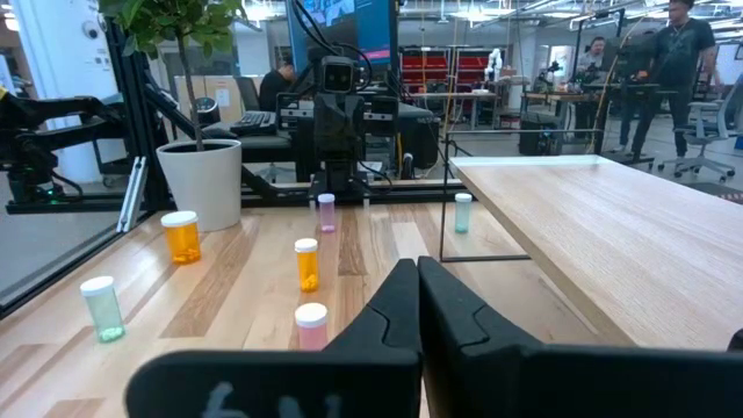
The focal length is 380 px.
If you spun the picture half a turn, which of the white cap seen at 310,314 or the small orange bottle seen at 179,221 would sit lower in the frame?

the small orange bottle

Which direction, right or left in the image, do you nudge the small orange bottle seen at 179,221 to move it nearer the white cap seen at 310,314?

right

Suppose the picture is mirrored top-to-bottom. Is the small orange bottle seen at 179,221 then to the left or right of the white cap seen at 310,314?

left

With x growing to the right, is centre_x minus the white pot seen at 202,173's x less than zero?

no

